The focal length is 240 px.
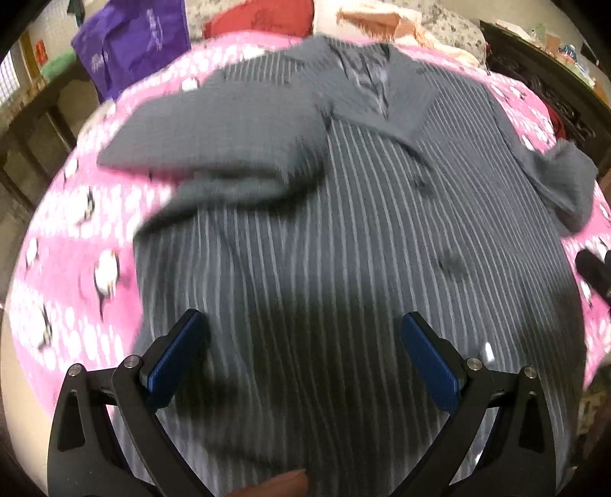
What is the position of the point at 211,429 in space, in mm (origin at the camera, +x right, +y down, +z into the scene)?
(-49, 96, 92)

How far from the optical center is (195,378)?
10.7 cm

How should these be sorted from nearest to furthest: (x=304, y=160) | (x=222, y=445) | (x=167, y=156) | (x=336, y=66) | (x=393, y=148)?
1. (x=222, y=445)
2. (x=304, y=160)
3. (x=167, y=156)
4. (x=393, y=148)
5. (x=336, y=66)

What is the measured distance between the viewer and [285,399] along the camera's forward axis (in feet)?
0.346

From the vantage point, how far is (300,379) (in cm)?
11.2

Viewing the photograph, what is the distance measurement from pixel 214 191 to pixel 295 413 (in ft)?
0.468

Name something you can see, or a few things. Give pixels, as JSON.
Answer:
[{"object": "pink penguin-print blanket", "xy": [69, 237]}]

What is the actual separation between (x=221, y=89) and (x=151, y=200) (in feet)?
0.465

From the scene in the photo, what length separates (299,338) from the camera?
123 mm

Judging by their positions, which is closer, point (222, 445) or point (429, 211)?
point (222, 445)

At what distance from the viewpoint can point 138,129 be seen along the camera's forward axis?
0.641 ft

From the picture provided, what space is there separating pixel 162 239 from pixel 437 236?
0.627ft

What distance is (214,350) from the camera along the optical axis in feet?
0.381

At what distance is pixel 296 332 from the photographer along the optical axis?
0.124 m

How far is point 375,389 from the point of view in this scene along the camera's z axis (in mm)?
106

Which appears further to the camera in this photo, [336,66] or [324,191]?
[336,66]

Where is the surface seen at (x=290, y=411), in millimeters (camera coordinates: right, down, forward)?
(-6, 83, 102)

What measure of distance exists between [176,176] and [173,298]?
12.8cm
